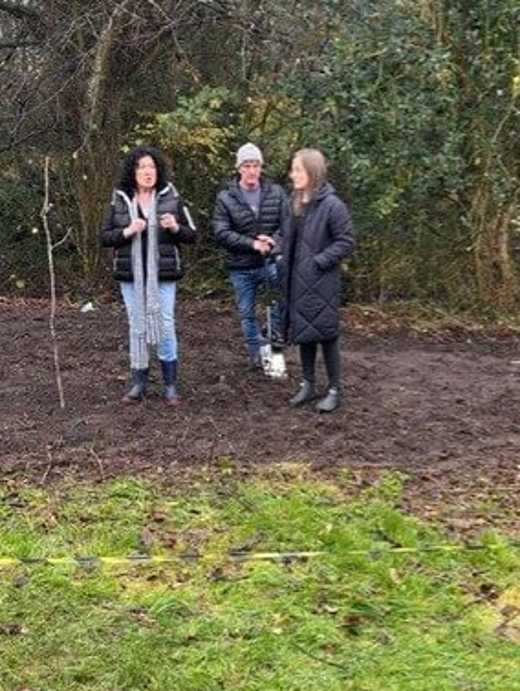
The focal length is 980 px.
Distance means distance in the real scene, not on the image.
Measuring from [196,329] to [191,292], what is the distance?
7.03 ft

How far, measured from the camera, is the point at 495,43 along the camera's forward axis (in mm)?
8067

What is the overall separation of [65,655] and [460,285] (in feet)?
21.4

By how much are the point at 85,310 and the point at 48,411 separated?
11.0 feet

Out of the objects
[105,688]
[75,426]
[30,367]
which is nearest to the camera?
[105,688]

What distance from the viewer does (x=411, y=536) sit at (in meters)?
4.39

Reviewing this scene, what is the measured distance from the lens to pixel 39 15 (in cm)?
1067

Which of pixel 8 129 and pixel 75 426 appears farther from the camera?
pixel 8 129

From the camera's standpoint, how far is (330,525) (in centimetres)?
448

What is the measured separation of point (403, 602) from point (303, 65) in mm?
6046

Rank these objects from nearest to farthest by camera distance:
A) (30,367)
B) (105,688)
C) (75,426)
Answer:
(105,688)
(75,426)
(30,367)

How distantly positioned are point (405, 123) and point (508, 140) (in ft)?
3.49

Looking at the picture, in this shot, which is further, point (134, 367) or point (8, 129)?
point (8, 129)

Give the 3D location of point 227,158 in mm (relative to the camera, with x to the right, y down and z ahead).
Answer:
(-343, -2003, 10425)

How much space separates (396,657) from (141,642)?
885mm

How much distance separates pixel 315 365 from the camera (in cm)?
680

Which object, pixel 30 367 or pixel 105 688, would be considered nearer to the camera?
pixel 105 688

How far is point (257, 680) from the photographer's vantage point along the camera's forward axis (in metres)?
3.29

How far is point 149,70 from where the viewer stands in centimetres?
1046

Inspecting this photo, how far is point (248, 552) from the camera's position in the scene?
4.27 metres

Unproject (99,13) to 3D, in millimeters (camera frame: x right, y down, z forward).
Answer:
(-1621, -3351, 9761)

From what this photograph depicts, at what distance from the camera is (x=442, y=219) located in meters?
9.05

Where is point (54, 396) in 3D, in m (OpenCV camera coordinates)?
(-1.33, 0.33, 6.41)
